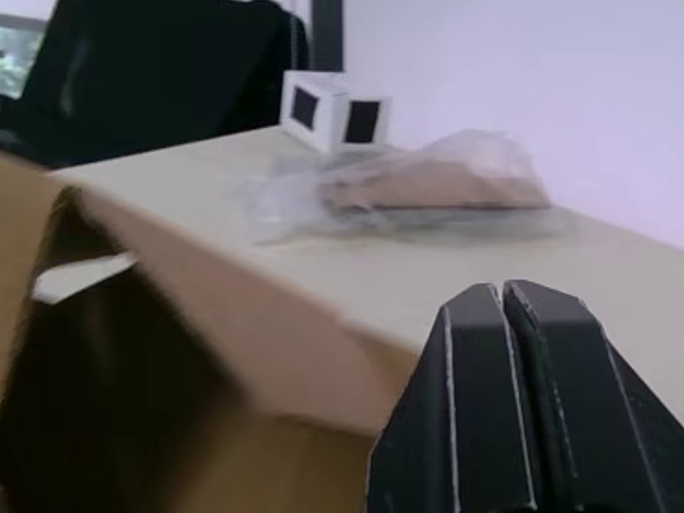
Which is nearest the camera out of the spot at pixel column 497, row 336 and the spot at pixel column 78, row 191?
The spot at pixel column 497, row 336, it seems.

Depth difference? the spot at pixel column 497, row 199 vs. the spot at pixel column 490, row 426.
61.2 centimetres behind.

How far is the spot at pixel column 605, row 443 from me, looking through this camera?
6.2 centimetres or so.

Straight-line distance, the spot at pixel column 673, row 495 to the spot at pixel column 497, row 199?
I'd say 63.2 centimetres.

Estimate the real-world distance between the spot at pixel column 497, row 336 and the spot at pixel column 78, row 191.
7.1 centimetres

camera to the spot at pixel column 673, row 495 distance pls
The camera is 5.9 centimetres from the spot at pixel column 673, row 495.

